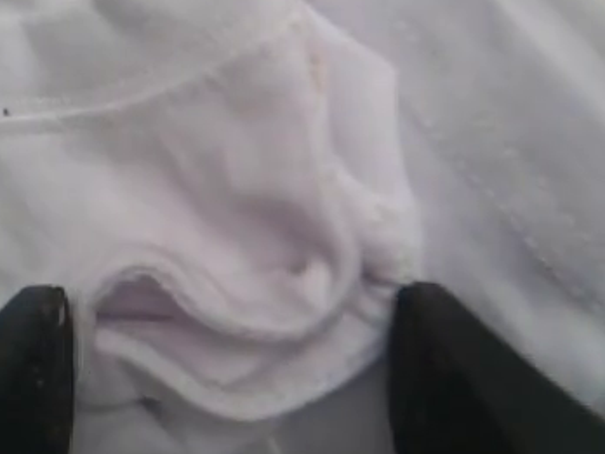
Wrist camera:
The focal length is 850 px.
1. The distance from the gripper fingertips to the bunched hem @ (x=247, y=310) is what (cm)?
Estimated at 0.7 cm.
